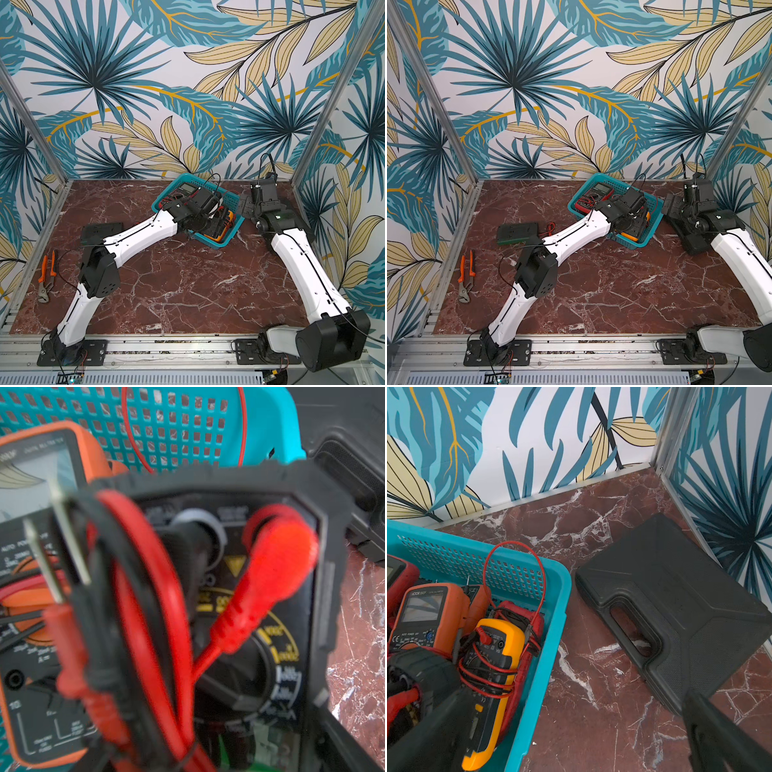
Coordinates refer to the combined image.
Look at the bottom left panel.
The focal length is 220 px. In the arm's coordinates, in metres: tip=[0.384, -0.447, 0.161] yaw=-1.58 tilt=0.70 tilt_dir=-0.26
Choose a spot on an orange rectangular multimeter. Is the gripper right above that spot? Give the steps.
Orange rectangular multimeter: pixel (14, 550)
Spot straight below the gripper: (197, 662)
Error right in the image ~ -0.109 m
Error up in the image ~ 0.070 m
Image right, in the arm's axes = (cos(yaw), sin(yaw)) = (cos(-1.58), sin(-1.58)) = (-0.009, -1.000)
Image up, in the arm's axes = (-sin(yaw), cos(yaw)) = (1.000, -0.009)
Move = error right * image right + error up * image up = -0.109 * (-0.009, -1.000) + 0.070 * (1.000, -0.009) = (0.071, 0.108) m
Target = tip + move = (0.384, -0.447) + (0.071, 0.108) = (0.455, -0.339) m
Length of the move = sqrt(0.071**2 + 0.108**2) = 0.129 m
Lined up (within 0.02 m)? 0.129 >= 0.02, so no
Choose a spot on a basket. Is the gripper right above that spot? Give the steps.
Basket: pixel (271, 431)
Spot straight below the gripper: (197, 662)
Error right in the image ~ 0.049 m
Error up in the image ~ 0.181 m
Image right, in the arm's axes = (cos(yaw), sin(yaw)) = (cos(-1.58), sin(-1.58)) = (-0.009, -1.000)
Image up, in the arm's axes = (-sin(yaw), cos(yaw)) = (1.000, -0.009)
Move = error right * image right + error up * image up = 0.049 * (-0.009, -1.000) + 0.181 * (1.000, -0.009) = (0.181, -0.051) m
Target = tip + move = (0.384, -0.447) + (0.181, -0.051) = (0.565, -0.498) m
Length of the move = sqrt(0.181**2 + (-0.051)**2) = 0.188 m
Lined up (within 0.02 m)? 0.188 >= 0.02, so no
